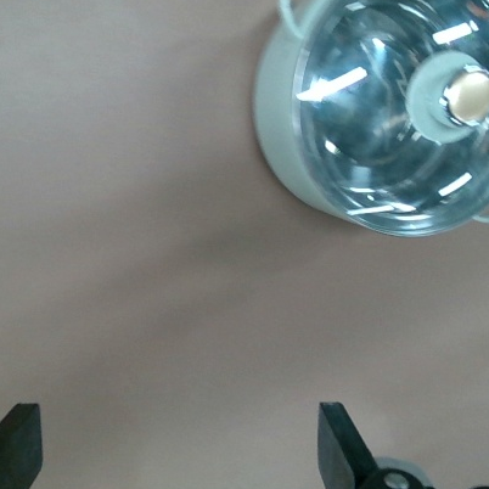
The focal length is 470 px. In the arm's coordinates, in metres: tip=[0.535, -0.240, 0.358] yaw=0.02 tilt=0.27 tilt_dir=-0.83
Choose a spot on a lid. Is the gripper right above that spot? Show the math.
Lid: at (421, 89)
Going straight down, the gripper lands at: (140, 199)
Offset right in the image ≈ 0.214 m
Offset up in the image ≈ 0.108 m
Image right, in the arm's axes = (cos(yaw), sin(yaw)) = (cos(0.02), sin(0.02)) = (1.000, 0.020)
Image up, in the arm's axes = (-sin(yaw), cos(yaw)) = (-0.020, 1.000)
Move = offset right · image right + offset up · image up = 0.214 · (1.000, 0.020) + 0.108 · (-0.020, 1.000) = (0.212, 0.112) m
Goal = tip + move = (0.535, -0.240) + (0.212, 0.112) = (0.747, -0.128) m
Length of the move = √(0.212² + 0.112²) = 0.240 m
Lined up (within 0.02 m)? 0.240 ≥ 0.02, so no
